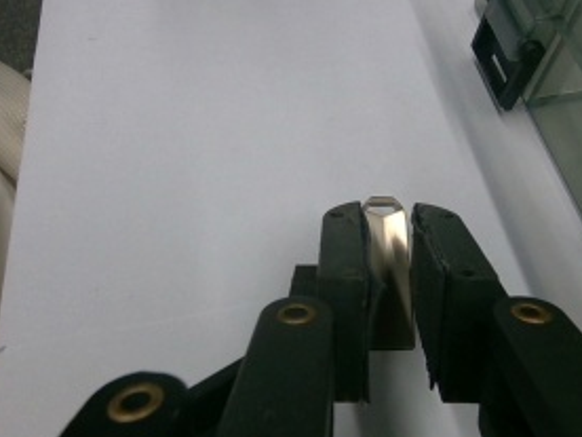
Can you see whether point [142, 79] or point [167, 207] is farther from the camera?
1. point [167, 207]
2. point [142, 79]
-> 2
camera to point [408, 302] distance pls
1. 325 millimeters
2. 172 millimeters
3. 91 millimeters
-> 3
Guess how far point [66, 345] is from the lens.
1. 116 millimeters
2. 175 millimeters
3. 263 millimeters
-> 1
Along the viewing direction, how far away is point [551, 11]?
1. 197 millimeters
2. 106 millimeters
-> 2
What's the distance to point [319, 32] from the camera position?
1. 77 millimeters
2. 157 millimeters
-> 2
How far away does point [422, 235] sit from the point where this was shot?
1. 57 millimeters
2. 128 millimeters
3. 192 millimeters
4. 85 millimeters
-> 4
How long would a straight line from point [142, 79] to point [422, 235] be?
1. 38 millimeters
2. 110 millimeters
3. 65 millimeters
-> 2
I need the actual distance from point [319, 32] to point [167, 207], not the on-screen one.
1. 21 millimeters
2. 51 millimeters
3. 33 millimeters
4. 79 millimeters
-> 4
